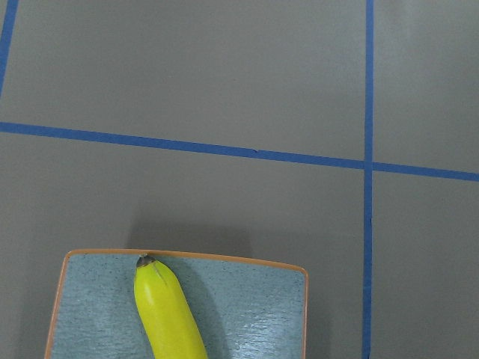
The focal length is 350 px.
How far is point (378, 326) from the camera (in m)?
0.38
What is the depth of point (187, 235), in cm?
36.2
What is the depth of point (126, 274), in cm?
29.8
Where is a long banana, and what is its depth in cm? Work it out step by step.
Location: (168, 321)
Endpoints: (141, 319), (186, 303)
Span in the image = √((186 − 141)² + (319 − 303)²) = 48 px
Real span ≈ 3.7 cm
Distance from the camera = focal length × real span / span in the image = 350 × 3.7 / 48 = 27.0 cm
